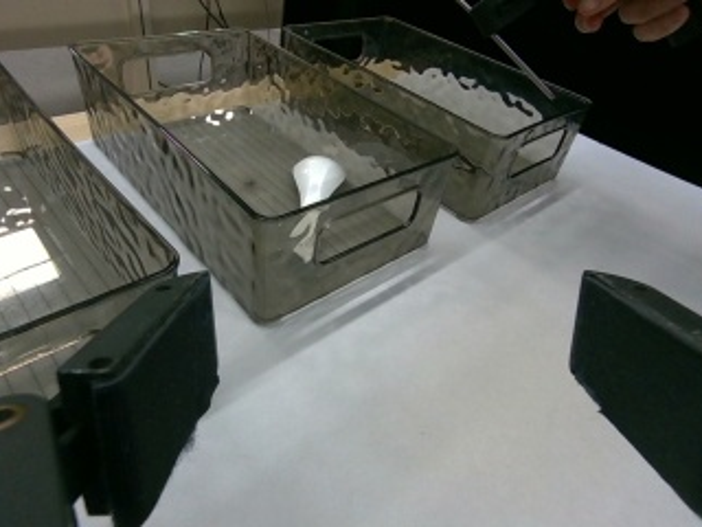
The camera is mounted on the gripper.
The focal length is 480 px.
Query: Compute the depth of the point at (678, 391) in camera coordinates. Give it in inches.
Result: About 2.7 inches.
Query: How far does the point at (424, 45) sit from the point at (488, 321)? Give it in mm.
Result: Close to 358 millimeters.
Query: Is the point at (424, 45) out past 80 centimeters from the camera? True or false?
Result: false
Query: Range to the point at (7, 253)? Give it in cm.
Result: It's roughly 28.6 centimeters from the lens.
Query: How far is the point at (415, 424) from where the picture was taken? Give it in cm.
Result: It's 24.0 centimeters away.
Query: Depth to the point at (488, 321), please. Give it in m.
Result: The point at (488, 321) sits about 0.303 meters away.
